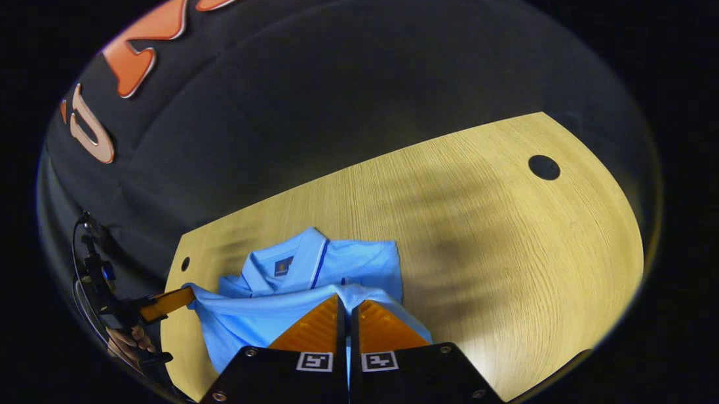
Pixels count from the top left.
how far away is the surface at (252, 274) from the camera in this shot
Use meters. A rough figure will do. 0.29
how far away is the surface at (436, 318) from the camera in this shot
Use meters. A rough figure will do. 0.17
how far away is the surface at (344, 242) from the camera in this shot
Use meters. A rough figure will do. 0.28
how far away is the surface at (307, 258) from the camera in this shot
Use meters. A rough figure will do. 0.27
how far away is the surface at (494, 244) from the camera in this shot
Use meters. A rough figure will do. 0.20
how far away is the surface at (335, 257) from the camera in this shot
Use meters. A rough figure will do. 0.27
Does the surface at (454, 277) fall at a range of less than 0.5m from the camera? yes
